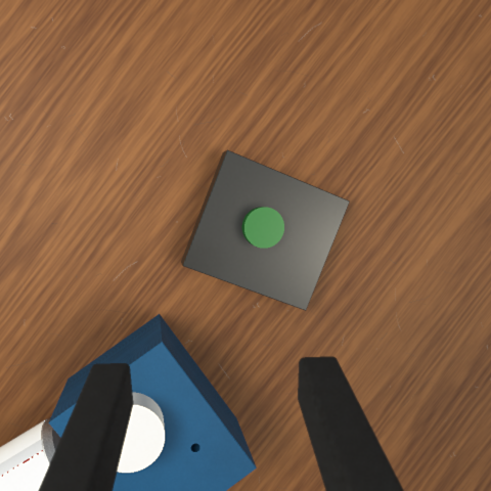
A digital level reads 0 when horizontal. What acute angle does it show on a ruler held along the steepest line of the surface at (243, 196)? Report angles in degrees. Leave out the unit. 0
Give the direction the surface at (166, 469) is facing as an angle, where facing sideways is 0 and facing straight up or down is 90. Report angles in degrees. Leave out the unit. 90
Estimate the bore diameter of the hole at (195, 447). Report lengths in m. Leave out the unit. 0.005
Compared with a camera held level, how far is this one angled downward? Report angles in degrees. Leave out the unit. 76
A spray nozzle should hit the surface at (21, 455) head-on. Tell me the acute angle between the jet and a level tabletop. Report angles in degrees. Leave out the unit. 35
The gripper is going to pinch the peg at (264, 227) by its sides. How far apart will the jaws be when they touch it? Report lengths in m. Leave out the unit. 0.026
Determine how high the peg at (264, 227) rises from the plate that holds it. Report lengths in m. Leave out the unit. 0.007
